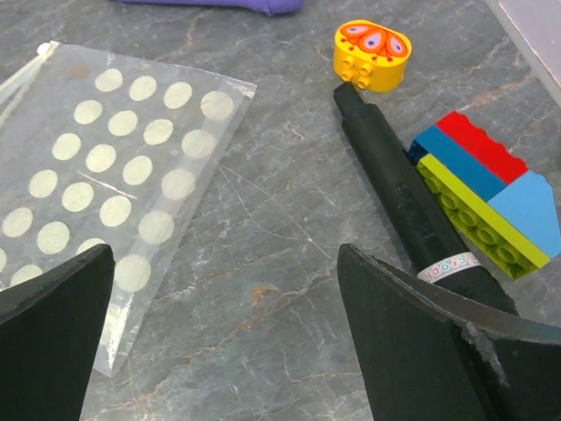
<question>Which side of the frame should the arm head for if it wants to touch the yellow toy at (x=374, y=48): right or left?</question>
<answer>Right.</answer>
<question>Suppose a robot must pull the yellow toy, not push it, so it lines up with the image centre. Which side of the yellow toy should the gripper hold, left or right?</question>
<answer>Left.</answer>
